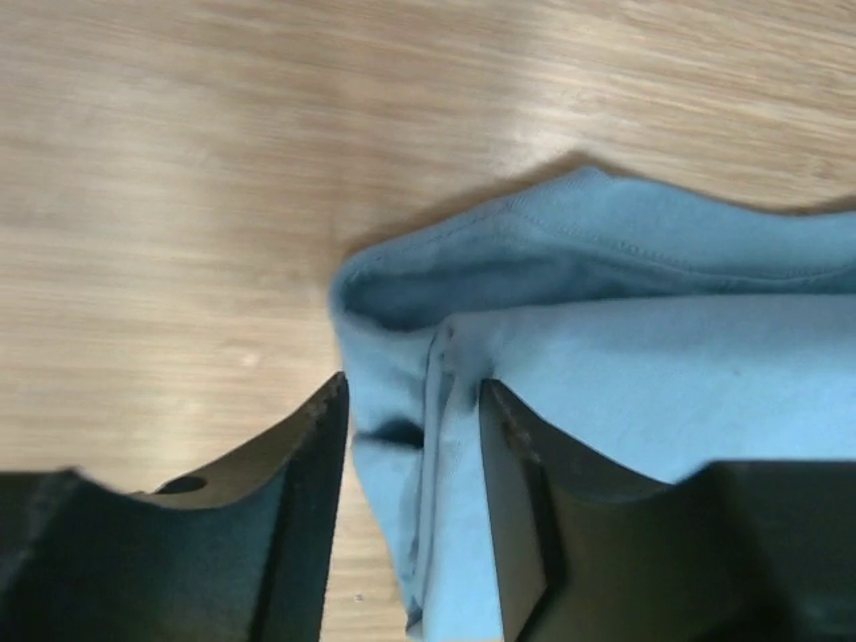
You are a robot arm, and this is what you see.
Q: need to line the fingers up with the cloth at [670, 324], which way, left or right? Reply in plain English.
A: The side of the gripper that the cloth at [670, 324] is on is the right.
